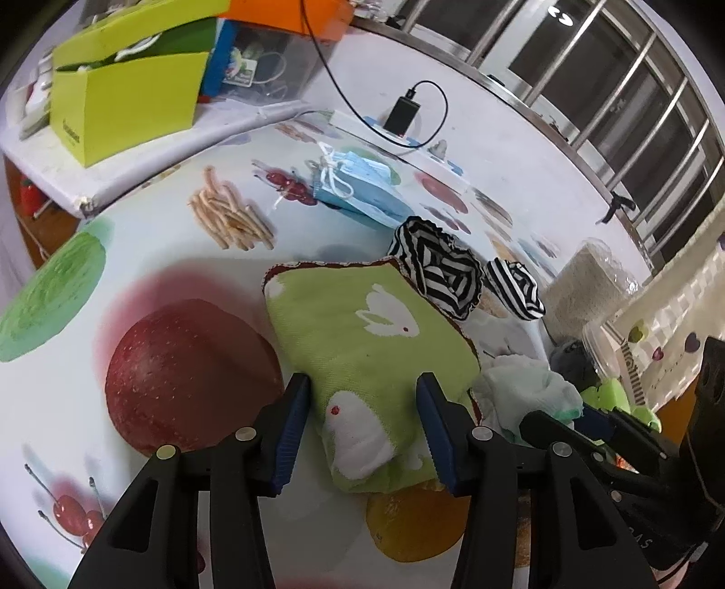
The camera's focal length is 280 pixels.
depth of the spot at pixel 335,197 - 21.0 centimeters.
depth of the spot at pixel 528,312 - 24.3 centimeters.
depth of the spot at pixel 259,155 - 21.8 centimeters.
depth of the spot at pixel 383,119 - 46.2 centimeters.
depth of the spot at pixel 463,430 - 7.9 centimeters.
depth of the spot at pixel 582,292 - 23.3 centimeters.
